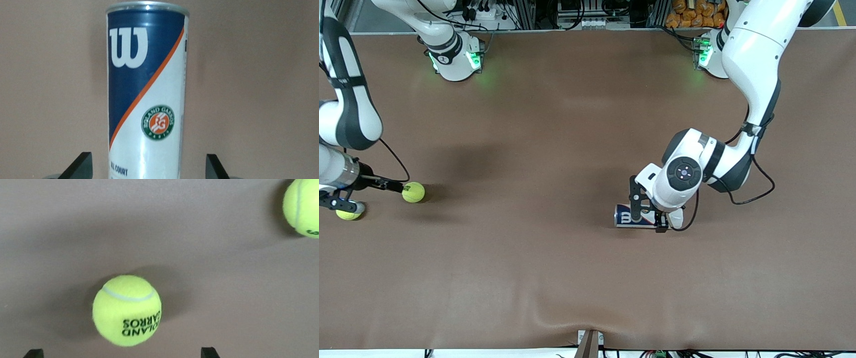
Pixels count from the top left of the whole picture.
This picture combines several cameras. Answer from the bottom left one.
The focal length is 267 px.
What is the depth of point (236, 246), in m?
0.28
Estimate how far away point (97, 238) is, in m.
0.28
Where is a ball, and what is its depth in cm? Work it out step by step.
Pixel: (126, 310)
Endpoints: (127, 275), (127, 346)
Size in pixels = 346 − 275 = 71 px
Actual size ≈ 6.7 cm
Depth = focal length × actual size ÷ size in pixels = 267 × 6.7 ÷ 71 = 25.2 cm
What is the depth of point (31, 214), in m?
0.27
